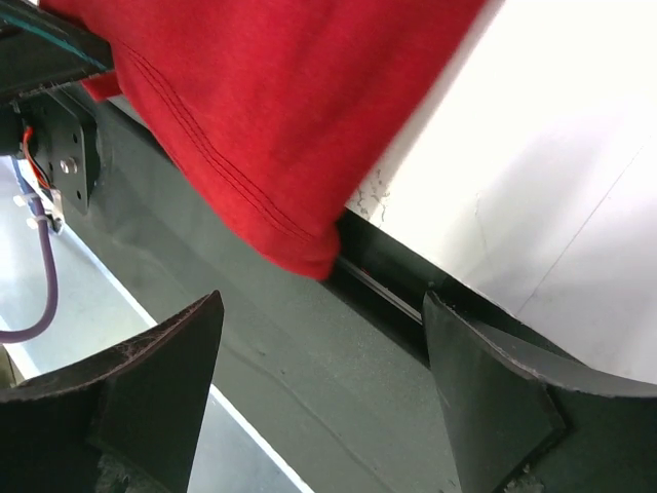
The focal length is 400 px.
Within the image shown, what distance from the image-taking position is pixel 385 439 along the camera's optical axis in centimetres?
16.2

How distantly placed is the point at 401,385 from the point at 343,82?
107 mm

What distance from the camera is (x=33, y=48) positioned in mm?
169

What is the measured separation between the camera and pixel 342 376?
0.548 ft

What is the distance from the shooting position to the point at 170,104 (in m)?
0.166

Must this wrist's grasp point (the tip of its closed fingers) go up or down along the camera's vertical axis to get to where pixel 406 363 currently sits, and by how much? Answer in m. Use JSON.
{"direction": "down", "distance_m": 0.021}

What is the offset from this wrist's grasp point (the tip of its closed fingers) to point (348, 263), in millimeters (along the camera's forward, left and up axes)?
(2, -10, 15)

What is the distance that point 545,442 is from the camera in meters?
0.066

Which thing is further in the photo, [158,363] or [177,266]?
[177,266]

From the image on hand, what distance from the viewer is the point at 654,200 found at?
0.088 m

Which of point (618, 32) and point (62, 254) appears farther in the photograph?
point (62, 254)

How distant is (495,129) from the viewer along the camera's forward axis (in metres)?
0.104

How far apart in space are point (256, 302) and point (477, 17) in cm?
14.2

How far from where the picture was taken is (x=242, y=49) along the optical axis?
5.27 inches

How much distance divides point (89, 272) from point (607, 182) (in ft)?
1.109

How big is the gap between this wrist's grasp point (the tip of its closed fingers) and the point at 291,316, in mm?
32

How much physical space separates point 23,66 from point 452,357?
0.204 m

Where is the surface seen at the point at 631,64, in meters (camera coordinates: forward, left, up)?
(0.084, -0.064, 0.039)

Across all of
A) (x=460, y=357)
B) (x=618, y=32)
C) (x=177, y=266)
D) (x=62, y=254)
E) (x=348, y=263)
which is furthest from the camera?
(x=62, y=254)

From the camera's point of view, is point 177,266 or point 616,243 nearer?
point 616,243

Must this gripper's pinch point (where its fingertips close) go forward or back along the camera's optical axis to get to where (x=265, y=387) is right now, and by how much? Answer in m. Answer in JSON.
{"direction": "forward", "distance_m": 0.057}

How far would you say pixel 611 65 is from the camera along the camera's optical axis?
0.281 feet

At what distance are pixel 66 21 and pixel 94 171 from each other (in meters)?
0.095

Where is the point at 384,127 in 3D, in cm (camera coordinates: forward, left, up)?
(12.0, -1.7, 3.6)

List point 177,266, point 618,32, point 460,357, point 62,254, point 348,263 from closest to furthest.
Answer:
point 618,32 < point 460,357 < point 348,263 < point 177,266 < point 62,254

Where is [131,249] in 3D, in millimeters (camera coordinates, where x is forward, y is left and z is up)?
(255, 124, -1)

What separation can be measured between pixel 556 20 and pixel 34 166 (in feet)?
1.111
